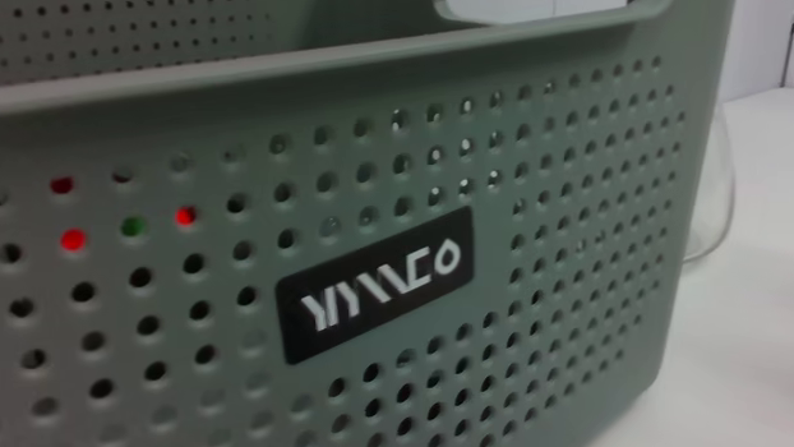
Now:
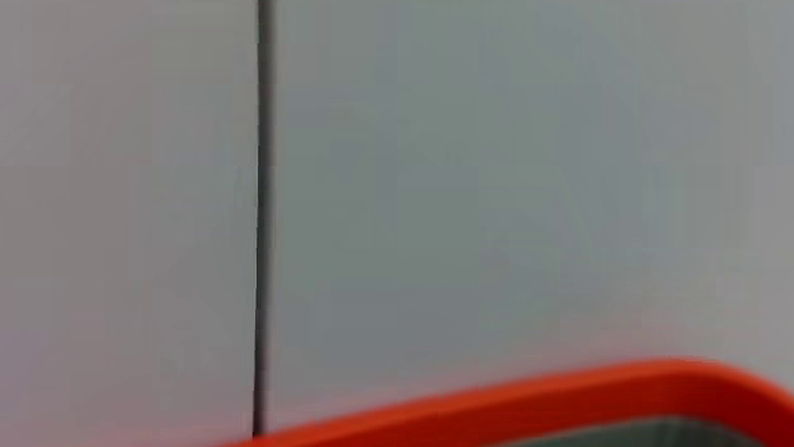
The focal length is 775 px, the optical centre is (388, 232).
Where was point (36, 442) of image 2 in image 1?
out of view
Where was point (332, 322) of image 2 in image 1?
out of view
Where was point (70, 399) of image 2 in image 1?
out of view
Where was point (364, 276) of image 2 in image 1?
out of view
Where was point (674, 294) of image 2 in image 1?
out of view
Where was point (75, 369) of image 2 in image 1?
out of view
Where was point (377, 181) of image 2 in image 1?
out of view
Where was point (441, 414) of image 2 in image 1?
out of view
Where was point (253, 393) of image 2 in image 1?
out of view
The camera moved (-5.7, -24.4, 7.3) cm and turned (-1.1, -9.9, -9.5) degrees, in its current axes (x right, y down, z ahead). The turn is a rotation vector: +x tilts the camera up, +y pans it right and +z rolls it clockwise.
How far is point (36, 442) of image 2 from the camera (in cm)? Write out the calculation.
Match in image 1: out of view, so can't triangulate
Depth ~ 23.5 cm
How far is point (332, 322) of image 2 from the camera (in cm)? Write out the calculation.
Match in image 1: out of view, so can't triangulate
Depth ~ 26.4 cm
